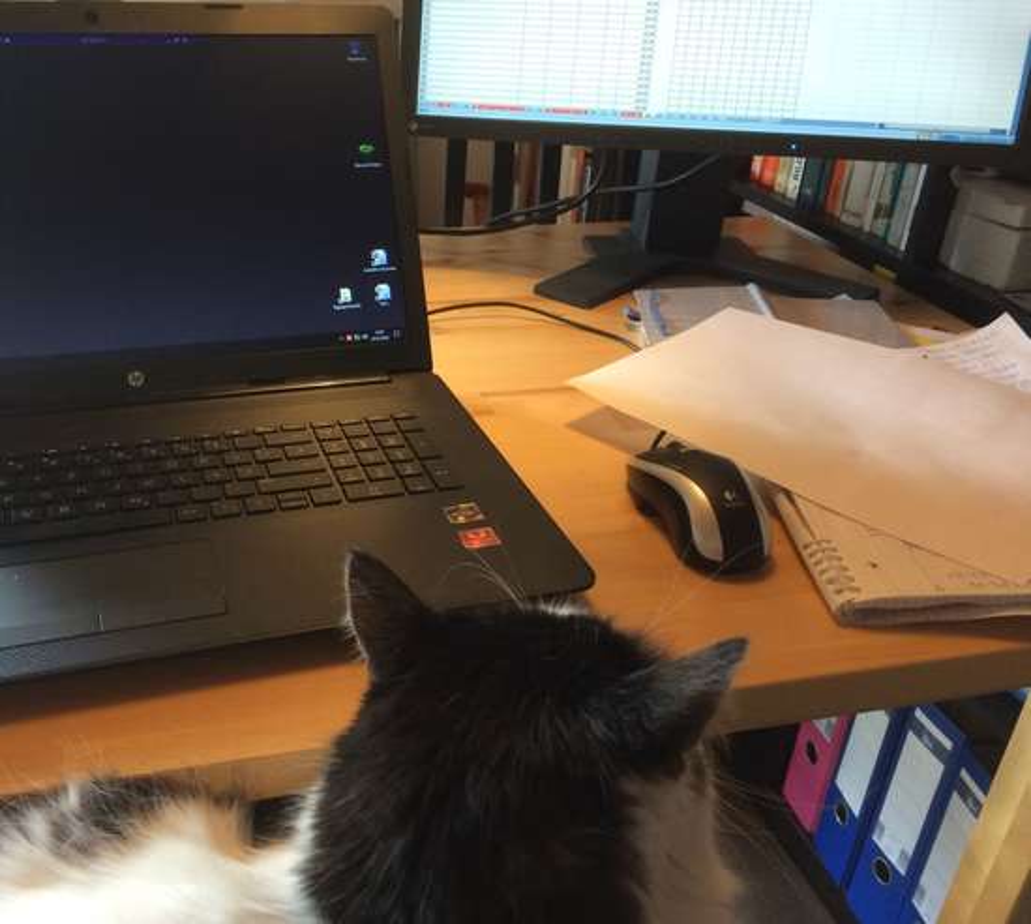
<question>Would the blue binder at pixel (857,789) make it through a 0.08 m-wide passage? Reply YES or NO.</question>
<answer>YES</answer>
<question>So how long's the monitor stand (m)? A rough figure will do.</question>
<answer>0.4</answer>
<question>Before I pick it up, is the pink binder at pixel (814,767) wider than 0.034 m? Reply YES or NO.</question>
<answer>YES</answer>
